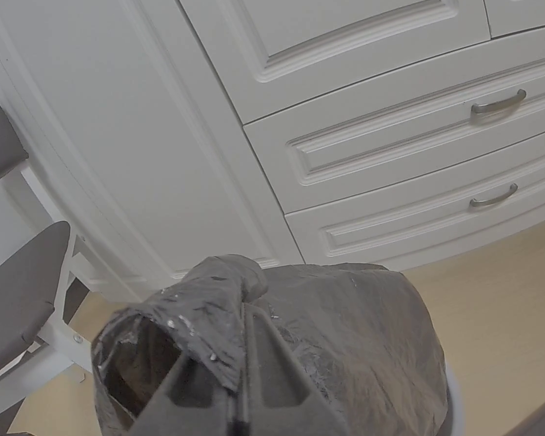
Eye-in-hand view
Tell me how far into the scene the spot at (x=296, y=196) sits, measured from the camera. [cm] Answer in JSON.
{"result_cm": 44.0}
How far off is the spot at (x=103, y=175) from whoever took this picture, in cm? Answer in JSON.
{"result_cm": 43.6}
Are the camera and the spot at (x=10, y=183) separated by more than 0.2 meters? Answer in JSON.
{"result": true}
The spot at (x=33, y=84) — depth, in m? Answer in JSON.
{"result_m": 0.302}
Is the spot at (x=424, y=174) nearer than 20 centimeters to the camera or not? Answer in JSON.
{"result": false}
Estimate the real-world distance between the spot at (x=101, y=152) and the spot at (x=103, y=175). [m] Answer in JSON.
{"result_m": 0.056}
